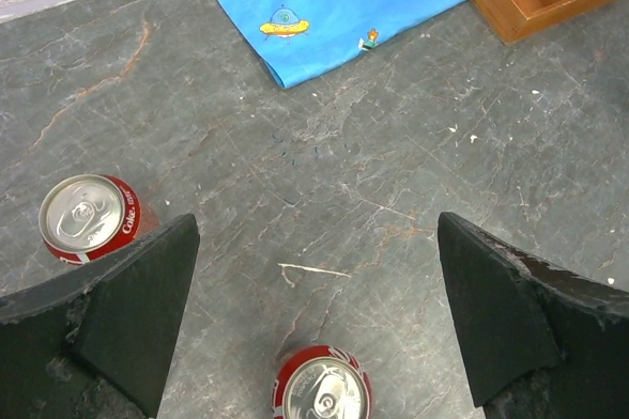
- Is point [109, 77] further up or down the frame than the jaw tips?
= up
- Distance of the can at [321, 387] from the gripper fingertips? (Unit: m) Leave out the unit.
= 0.157
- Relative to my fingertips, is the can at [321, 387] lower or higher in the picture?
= lower
